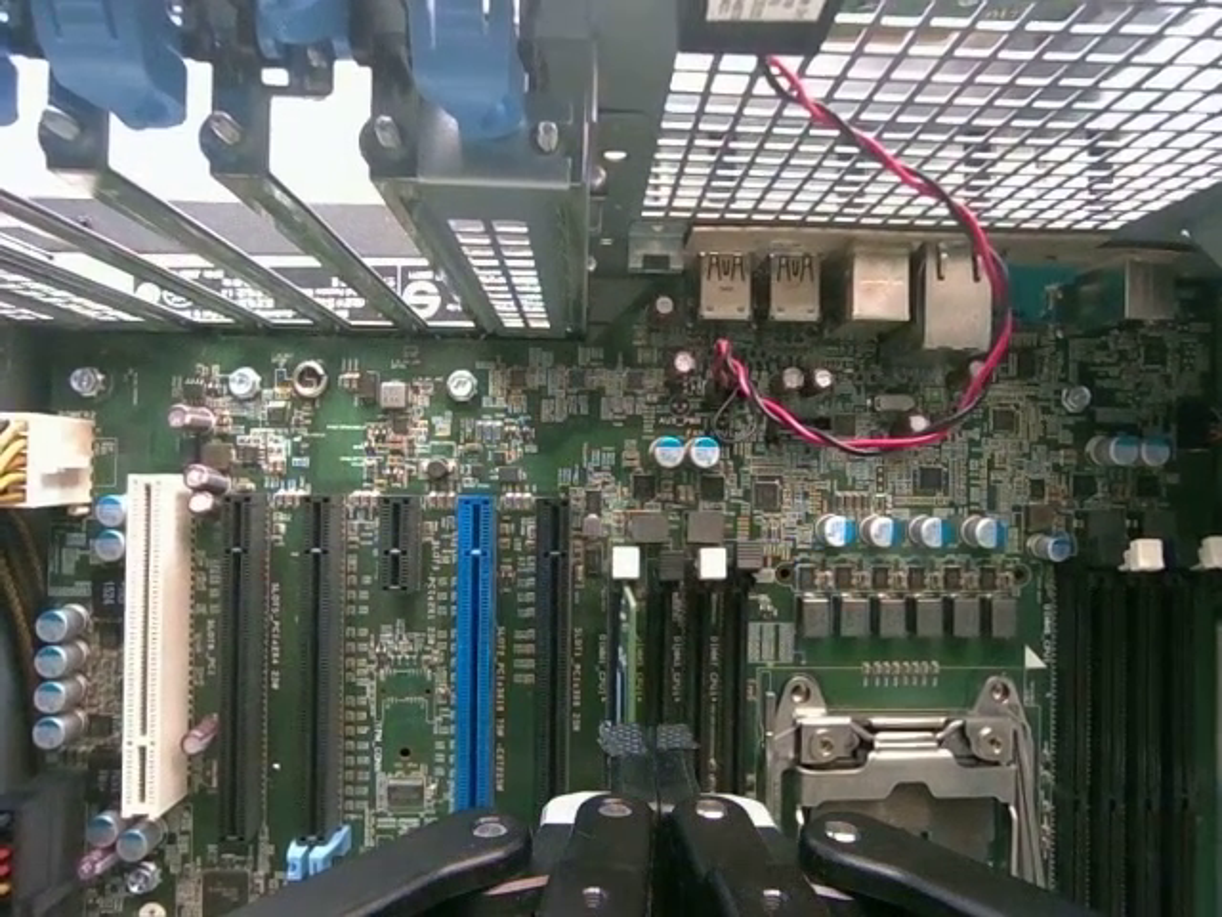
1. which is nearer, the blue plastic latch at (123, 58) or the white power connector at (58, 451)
The blue plastic latch
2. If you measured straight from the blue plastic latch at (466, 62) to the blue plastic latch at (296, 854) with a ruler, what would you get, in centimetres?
19.0 centimeters
